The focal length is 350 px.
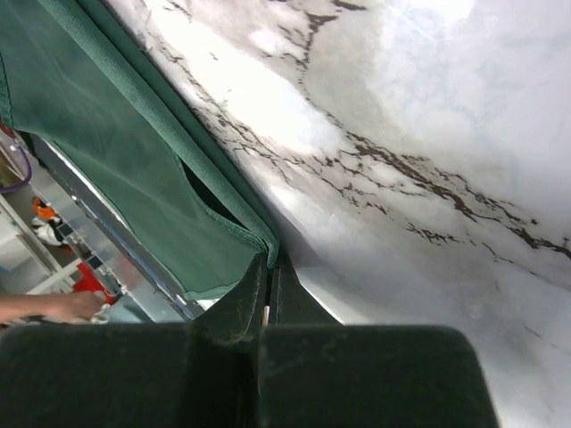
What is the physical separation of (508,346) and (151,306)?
27.88 inches

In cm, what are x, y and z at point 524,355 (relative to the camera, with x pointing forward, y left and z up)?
(9.0, -6.2, -3.6)

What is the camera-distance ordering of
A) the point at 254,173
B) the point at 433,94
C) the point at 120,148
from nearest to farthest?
the point at 433,94, the point at 254,173, the point at 120,148

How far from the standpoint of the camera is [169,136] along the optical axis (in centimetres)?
12.9

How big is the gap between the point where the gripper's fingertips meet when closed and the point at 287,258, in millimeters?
12

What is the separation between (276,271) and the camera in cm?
12.2

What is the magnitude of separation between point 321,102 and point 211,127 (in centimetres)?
5.6

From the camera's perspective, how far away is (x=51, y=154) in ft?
1.357

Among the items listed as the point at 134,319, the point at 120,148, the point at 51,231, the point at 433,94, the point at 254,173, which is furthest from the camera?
the point at 51,231

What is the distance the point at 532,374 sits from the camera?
9.2cm

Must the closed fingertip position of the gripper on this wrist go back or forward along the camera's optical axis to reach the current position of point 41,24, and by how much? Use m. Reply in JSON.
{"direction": "forward", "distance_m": 0.019}

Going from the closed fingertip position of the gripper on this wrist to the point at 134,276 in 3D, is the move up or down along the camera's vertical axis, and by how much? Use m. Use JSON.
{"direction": "down", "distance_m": 0.083}

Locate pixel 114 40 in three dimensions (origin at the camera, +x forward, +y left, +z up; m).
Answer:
(0.124, 0.062, 0.063)

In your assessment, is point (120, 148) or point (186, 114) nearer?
point (186, 114)

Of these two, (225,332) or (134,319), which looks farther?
(134,319)

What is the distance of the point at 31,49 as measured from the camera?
19.9 centimetres

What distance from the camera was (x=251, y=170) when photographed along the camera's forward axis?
126 mm

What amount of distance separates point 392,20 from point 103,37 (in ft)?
0.356

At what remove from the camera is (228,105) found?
4.38 inches

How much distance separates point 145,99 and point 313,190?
0.070 m

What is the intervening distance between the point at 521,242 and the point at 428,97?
3.6cm

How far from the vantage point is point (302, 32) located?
0.076 m

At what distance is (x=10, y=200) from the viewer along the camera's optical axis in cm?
207.6

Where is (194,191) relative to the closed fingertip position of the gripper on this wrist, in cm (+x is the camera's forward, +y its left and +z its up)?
(0.8, 3.6, 3.1)

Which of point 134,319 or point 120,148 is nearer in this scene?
point 120,148

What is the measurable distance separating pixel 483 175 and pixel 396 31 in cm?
3.2

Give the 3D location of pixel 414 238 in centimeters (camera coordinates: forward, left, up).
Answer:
(9.2, -3.3, -0.6)
